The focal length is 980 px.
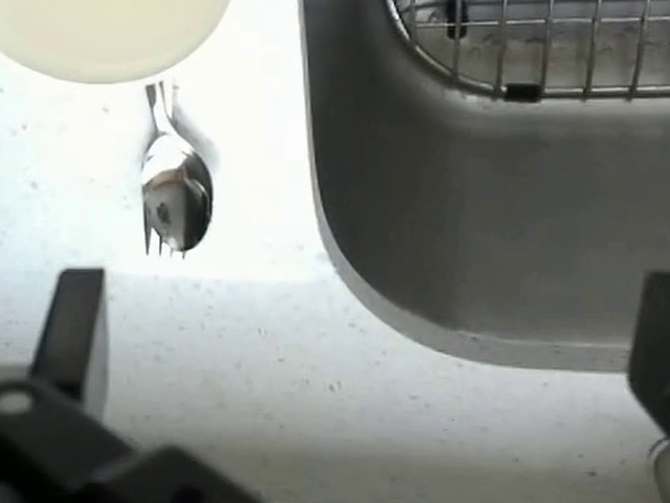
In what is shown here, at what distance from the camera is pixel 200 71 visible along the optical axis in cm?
40.0

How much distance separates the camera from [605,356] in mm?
504

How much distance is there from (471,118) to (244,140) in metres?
0.258

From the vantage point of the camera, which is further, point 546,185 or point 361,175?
point 546,185

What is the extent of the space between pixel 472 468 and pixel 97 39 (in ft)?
1.165

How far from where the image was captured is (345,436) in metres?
0.546

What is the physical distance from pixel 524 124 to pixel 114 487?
1.904ft

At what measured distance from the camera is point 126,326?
50.4 centimetres

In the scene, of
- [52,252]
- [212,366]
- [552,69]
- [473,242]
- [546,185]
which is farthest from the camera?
[552,69]

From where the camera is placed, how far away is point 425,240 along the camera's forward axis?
0.549 metres

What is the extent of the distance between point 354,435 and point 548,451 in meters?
0.099

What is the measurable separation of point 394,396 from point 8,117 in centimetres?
24.1

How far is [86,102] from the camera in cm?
41.4

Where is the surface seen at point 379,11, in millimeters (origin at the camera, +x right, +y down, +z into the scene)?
(27, -149, 613)

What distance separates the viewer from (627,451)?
531 millimetres

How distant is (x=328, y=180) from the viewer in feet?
1.545

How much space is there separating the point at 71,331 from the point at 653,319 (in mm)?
91

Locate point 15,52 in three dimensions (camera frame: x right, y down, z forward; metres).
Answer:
(-0.089, -0.055, 0.262)

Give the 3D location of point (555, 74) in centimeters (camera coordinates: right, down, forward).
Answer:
(13.7, -11.3, 64.4)

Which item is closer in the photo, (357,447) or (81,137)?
(81,137)

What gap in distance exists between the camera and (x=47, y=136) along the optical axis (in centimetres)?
42.8

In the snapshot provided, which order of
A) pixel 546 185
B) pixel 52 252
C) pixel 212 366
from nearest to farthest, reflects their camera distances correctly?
pixel 52 252, pixel 212 366, pixel 546 185

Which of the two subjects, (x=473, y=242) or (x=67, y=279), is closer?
(x=67, y=279)
